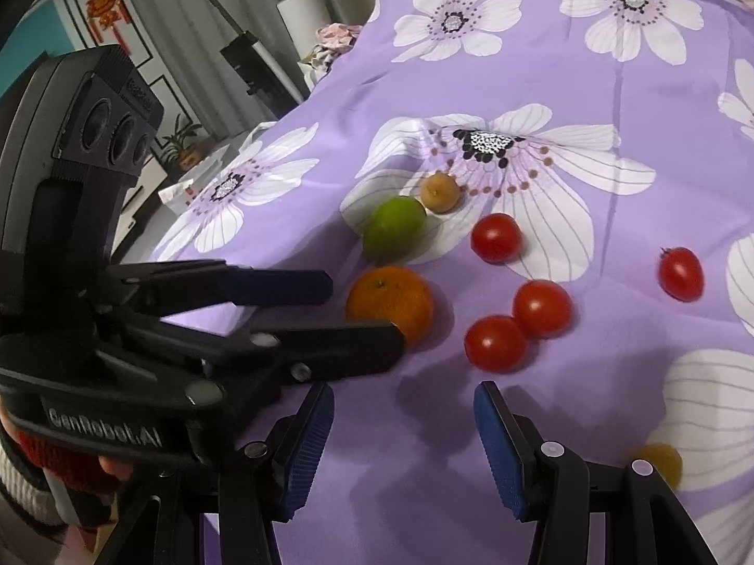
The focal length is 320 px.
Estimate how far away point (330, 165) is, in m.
0.288
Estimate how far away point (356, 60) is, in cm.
49.4
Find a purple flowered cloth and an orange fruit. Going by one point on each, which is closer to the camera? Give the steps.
Purple flowered cloth: at (617, 106), depth ≈ 24.3 cm
Orange fruit: at (395, 294), depth ≈ 14.2 cm
Comparison: 14.2 < 24.3
Closer to the camera: orange fruit
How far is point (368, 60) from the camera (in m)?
0.486
